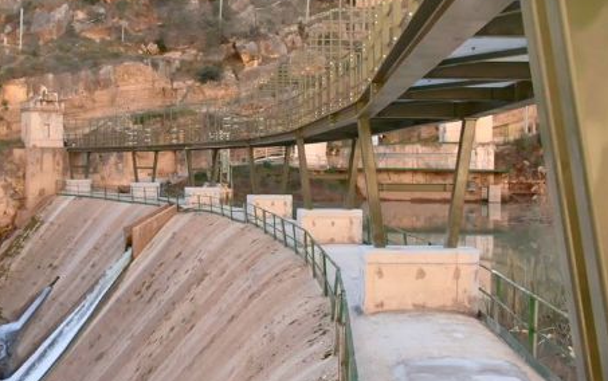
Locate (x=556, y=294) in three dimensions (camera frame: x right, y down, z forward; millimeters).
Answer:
(7637, 3145, 23795)

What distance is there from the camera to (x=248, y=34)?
7683cm

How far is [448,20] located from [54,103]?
177ft

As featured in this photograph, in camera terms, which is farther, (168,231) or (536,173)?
(536,173)

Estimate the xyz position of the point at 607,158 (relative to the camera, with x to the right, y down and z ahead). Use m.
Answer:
(1.29, -0.13, 3.31)

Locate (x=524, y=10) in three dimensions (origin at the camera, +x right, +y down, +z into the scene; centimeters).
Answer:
(113, -93, 399)

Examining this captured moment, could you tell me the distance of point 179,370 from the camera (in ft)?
58.0

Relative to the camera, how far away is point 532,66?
12.9 feet

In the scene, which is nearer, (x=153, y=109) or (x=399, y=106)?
(x=399, y=106)

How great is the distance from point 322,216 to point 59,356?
999 cm

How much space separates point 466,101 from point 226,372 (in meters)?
6.91

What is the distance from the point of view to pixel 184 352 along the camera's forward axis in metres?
18.5

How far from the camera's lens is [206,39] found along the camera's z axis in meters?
76.8

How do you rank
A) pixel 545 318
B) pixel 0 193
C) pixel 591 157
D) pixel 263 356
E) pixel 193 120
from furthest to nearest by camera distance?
pixel 193 120
pixel 0 193
pixel 545 318
pixel 263 356
pixel 591 157

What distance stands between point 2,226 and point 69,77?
18.8 meters

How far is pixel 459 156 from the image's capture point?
1514 cm

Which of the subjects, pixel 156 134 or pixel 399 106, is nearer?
pixel 399 106

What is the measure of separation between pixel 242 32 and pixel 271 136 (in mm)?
47609

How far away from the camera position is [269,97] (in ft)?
188

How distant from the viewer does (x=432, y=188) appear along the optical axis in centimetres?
5847

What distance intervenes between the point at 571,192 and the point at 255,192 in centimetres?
3261

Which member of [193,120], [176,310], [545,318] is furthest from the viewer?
[193,120]

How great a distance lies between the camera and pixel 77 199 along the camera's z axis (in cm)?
4732
